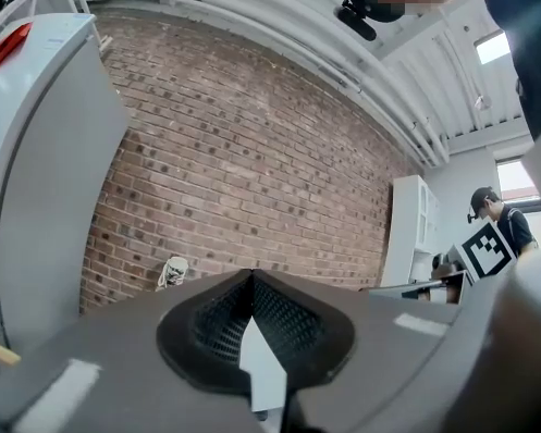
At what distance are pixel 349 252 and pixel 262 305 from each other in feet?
4.30

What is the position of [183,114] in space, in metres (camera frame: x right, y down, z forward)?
(-0.453, -0.533, 0.691)

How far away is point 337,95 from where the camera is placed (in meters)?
1.20

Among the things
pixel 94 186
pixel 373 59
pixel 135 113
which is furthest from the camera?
pixel 373 59

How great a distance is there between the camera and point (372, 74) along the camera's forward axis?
0.95 meters

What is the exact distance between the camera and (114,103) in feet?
1.18

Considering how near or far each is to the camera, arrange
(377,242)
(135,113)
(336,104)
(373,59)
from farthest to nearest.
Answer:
(377,242) > (336,104) > (373,59) > (135,113)

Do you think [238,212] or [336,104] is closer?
[238,212]

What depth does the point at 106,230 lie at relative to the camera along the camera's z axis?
22.24 inches

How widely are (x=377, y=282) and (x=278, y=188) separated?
135.3 cm

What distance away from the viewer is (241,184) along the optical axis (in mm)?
851

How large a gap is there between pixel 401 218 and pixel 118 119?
204.5 centimetres

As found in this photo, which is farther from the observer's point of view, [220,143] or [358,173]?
[358,173]

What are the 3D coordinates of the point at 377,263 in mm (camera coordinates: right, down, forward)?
(983, 454, 1422)

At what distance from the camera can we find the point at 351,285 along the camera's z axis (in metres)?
1.27

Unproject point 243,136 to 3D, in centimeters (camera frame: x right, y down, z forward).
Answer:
(-14.6, -44.7, 84.4)

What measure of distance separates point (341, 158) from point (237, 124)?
81.3 cm

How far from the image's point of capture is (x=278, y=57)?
936mm

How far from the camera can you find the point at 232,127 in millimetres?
814

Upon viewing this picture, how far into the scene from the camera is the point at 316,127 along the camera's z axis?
3.523ft

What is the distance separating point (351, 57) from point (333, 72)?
0.19 meters

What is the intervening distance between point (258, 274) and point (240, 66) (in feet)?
4.10

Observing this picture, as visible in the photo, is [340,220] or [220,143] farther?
[340,220]
